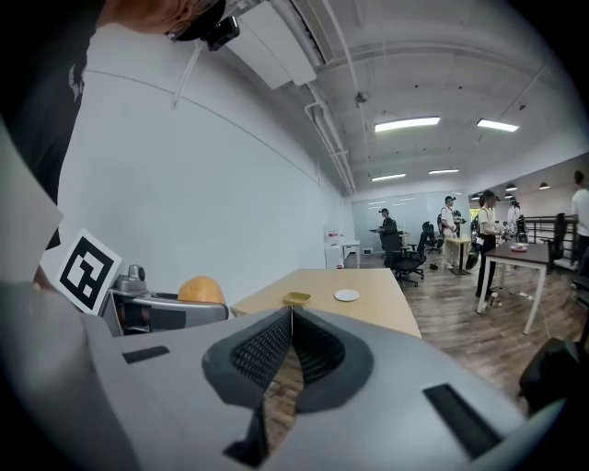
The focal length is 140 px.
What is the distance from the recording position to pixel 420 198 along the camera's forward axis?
12.630ft

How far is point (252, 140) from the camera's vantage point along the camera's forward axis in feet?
3.422

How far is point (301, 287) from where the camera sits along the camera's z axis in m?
1.012

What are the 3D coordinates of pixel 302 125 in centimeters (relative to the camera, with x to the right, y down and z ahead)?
(14.6, -201.5, 212.5)

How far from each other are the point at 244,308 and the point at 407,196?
5.773 meters

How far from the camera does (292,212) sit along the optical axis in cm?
156.5

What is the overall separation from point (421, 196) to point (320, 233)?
4488 millimetres

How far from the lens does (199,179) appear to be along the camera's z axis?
2.148ft

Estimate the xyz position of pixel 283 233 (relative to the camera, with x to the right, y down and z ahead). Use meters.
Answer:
(-0.104, -0.033, 1.385)

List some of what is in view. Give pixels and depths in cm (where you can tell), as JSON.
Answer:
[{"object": "shallow yellow dish", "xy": [297, 299]}, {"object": "food", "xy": [201, 289]}, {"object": "small white plate", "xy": [346, 295], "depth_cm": 77.9}]

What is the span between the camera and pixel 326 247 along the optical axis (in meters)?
2.518

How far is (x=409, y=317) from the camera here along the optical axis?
44.3cm

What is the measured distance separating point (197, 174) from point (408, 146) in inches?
209.29

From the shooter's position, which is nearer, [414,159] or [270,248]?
[270,248]

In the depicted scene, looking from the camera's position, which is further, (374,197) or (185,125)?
(374,197)

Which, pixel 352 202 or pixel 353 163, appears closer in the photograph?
pixel 353 163

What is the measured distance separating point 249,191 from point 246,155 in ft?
1.018

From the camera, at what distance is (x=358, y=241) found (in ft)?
11.726
